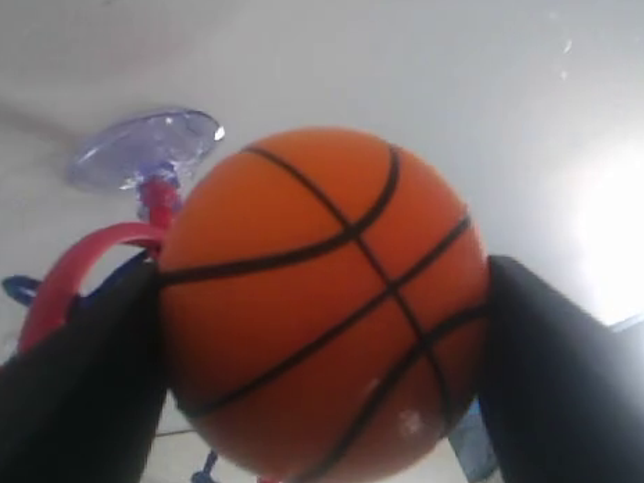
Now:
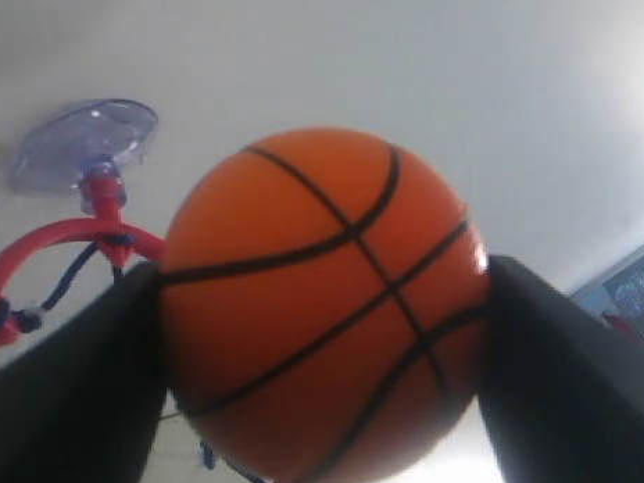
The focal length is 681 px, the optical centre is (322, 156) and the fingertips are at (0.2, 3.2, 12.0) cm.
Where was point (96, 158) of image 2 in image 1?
[160, 165]
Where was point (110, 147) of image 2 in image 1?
[175, 156]
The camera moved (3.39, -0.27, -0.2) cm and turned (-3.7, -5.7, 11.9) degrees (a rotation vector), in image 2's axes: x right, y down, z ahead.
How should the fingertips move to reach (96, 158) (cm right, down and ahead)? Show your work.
In image 1: (160, 165)
Lens distortion: small
Corrected for the turn = (160, 165) rotated by (3.7, 5.7, -11.9) degrees = (230, 147)
Disparity in x = 230 - 96 = 134 px
Pixels from centre = 230 - 322 = -92 px
Depth = (focal length * move right - pixels from centre * move ahead) / disparity = (681 * 3.39 - (-92) * (-0.2)) / 134 = (2308.59 - 18.4) / 134 = 2290.19 / 134 = 17.1 cm
Right of the camera = (x - centre x) * depth / focal length = (96 - 322) * 17.1 / 681 = -5.7 cm
Down from the camera = (y - centre y) * depth / focal length = (158 - 156) * 17.1 / 681 = 0.1 cm
Offset = (right, down, depth) - fingertips = (-5.7, 0.1, 17.1) - (0.2, 3.2, 12.0) = (-5.9, -3.1, 5.1) cm
Would the fingertips close on that exact spot? no
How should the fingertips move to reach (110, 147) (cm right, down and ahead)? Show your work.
In image 1: (175, 156)
Lens distortion: small
Corrected for the turn = (175, 156) rotated by (3.7, 5.7, -11.9) degrees = (243, 136)
Disparity in x = 243 - 110 = 133 px
Pixels from centre = 243 - 322 = -79 px
Depth = (focal length * move right - pixels from centre * move ahead) / disparity = (681 * 3.39 - (-79) * (-0.2)) / 133 = (2308.59 - 15.8) / 133 = 2292.79 / 133 = 17.2 cm
Right of the camera = (x - centre x) * depth / focal length = (110 - 322) * 17.2 / 681 = -5.4 cm
Down from the camera = (y - centre y) * depth / focal length = (147 - 156) * 17.2 / 681 = -0.2 cm
Offset = (right, down, depth) - fingertips = (-5.4, -0.2, 17.2) - (0.2, 3.2, 12.0) = (-5.6, -3.4, 5.2) cm
Would the fingertips close on that exact spot? no
